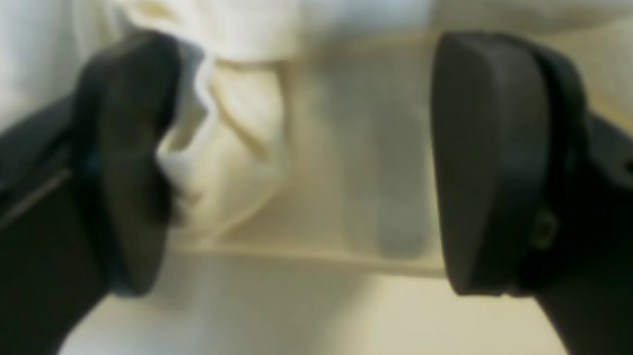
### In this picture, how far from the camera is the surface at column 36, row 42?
12.7 centimetres

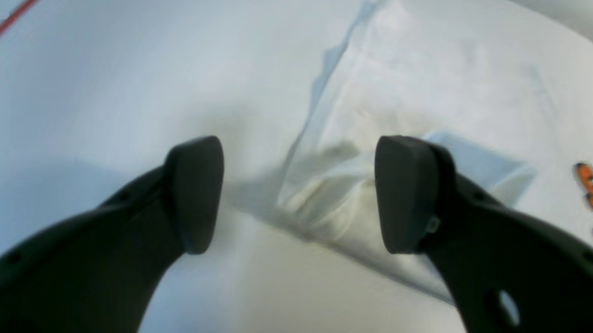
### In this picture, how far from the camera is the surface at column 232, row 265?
15.6 centimetres

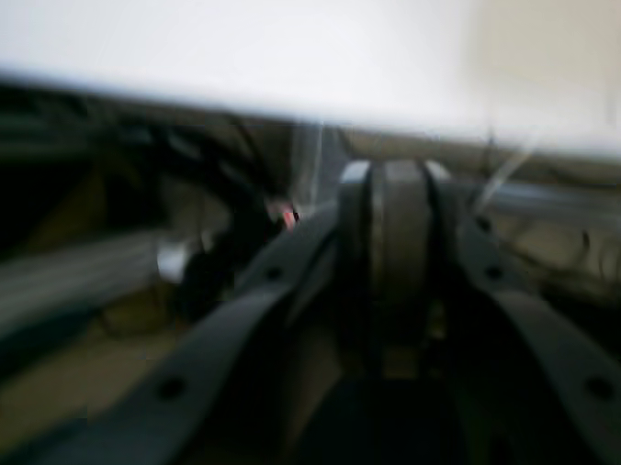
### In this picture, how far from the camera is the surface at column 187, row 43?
20.7 centimetres

